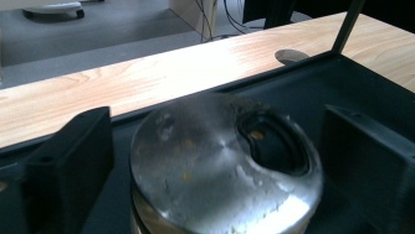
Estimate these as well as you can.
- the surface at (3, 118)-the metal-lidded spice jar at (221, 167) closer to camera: metal-lidded spice jar at (221, 167)
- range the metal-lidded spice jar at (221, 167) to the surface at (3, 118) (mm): 275
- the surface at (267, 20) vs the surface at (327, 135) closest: surface at (327, 135)
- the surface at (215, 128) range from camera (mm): 87
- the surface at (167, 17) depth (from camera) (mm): 2002
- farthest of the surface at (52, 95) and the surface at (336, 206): surface at (52, 95)
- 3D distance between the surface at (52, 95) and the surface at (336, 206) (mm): 293
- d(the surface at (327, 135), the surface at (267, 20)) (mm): 1439
